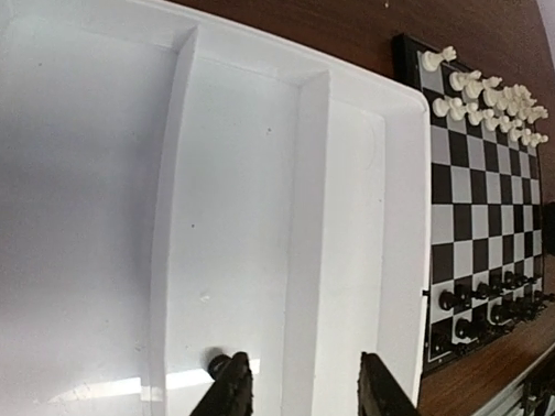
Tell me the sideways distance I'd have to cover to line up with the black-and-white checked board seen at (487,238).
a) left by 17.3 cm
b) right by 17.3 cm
b
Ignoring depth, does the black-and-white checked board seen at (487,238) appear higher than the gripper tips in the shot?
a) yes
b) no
a
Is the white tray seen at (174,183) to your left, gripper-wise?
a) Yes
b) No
a
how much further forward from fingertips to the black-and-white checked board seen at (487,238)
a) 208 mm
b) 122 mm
a
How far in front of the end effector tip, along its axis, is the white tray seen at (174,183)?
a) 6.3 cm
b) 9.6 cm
b
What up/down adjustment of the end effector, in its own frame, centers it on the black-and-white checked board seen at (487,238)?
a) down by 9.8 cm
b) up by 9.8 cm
a
